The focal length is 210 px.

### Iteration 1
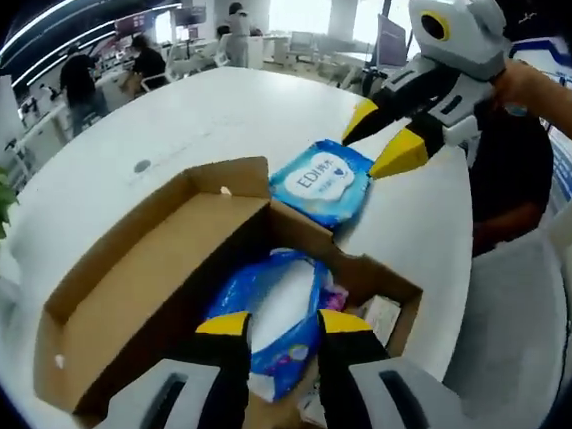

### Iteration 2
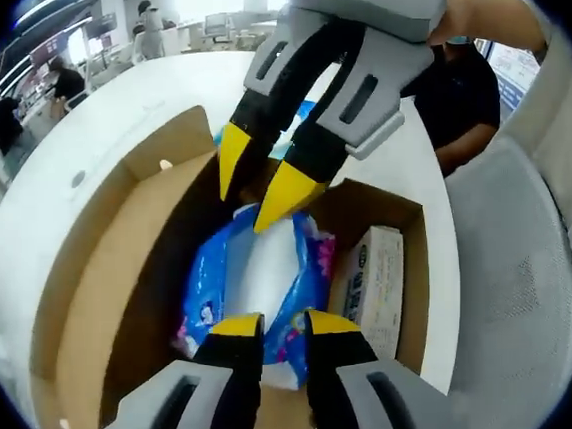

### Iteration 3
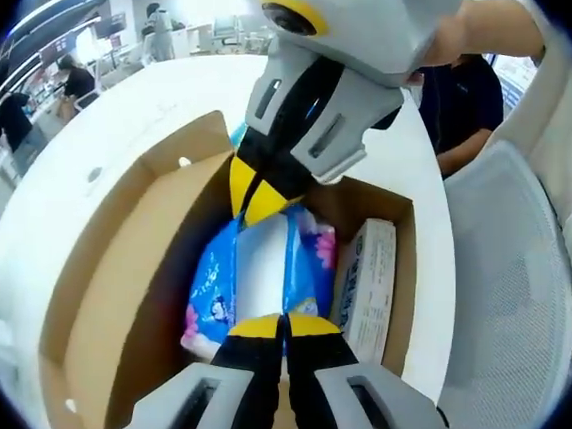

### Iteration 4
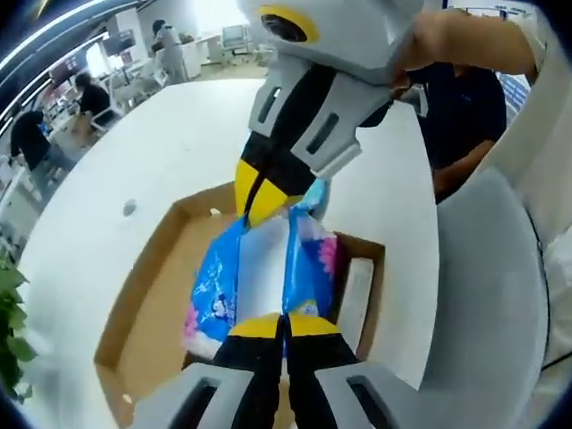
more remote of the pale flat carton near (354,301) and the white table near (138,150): the white table
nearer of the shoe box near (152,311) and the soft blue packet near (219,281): the soft blue packet
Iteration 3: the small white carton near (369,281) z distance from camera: 135 millimeters
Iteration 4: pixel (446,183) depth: 608 millimeters
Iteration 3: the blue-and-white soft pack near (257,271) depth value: 138 millimeters
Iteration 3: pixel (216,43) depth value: 3107 millimeters
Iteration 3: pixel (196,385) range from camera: 43 millimeters
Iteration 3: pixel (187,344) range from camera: 115 millimeters
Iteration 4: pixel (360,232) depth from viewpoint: 319 millimeters
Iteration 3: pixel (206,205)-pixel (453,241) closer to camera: pixel (206,205)
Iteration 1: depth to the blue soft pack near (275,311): 164 millimeters
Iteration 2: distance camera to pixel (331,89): 83 millimeters
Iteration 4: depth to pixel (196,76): 3182 millimeters
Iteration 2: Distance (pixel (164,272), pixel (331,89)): 132 millimeters
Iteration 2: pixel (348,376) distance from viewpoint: 50 millimeters
